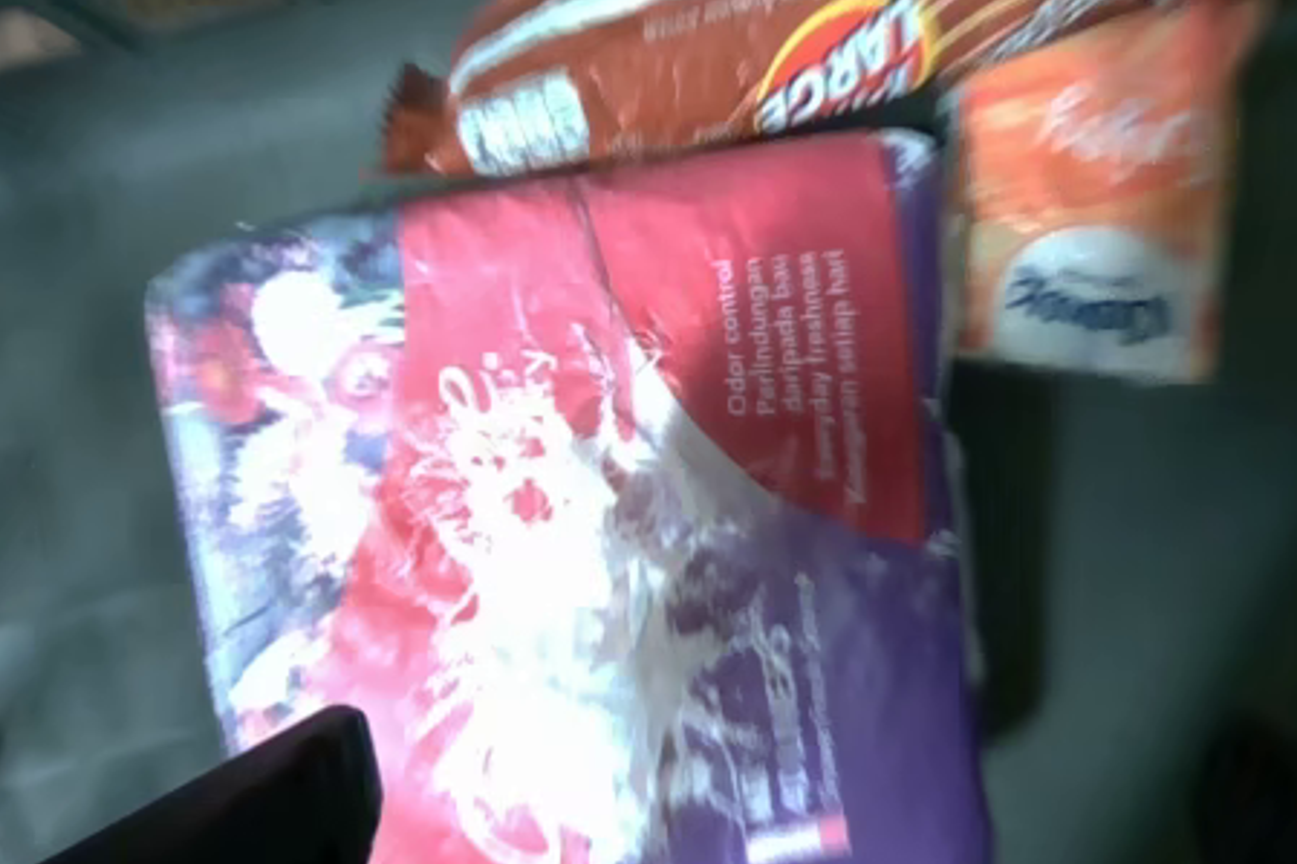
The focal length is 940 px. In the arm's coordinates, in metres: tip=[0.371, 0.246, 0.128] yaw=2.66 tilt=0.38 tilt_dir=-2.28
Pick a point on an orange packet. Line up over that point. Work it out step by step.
Orange packet: at (1093, 119)
Spot straight below the gripper: (746, 623)
Offset right in the image ≈ 0.059 m
Offset up in the image ≈ 0.082 m
Image right, in the arm's axes = (cos(yaw), sin(yaw)) = (cos(2.66), sin(2.66)) = (-0.886, 0.463)
Image up, in the arm's axes = (-sin(yaw), cos(yaw)) = (-0.463, -0.886)
Move = offset right × image right + offset up × image up = 0.059 × (-0.886, 0.463) + 0.082 × (-0.463, -0.886) = (-0.090, -0.045) m
New position = tip + move = (0.371, 0.246) + (-0.090, -0.045) = (0.281, 0.201) m
Length of the move = √((-0.090)² + (-0.045)²) = 0.101 m
Lined up before the move (within 0.02 m)? 0.101 ≥ 0.02, so no
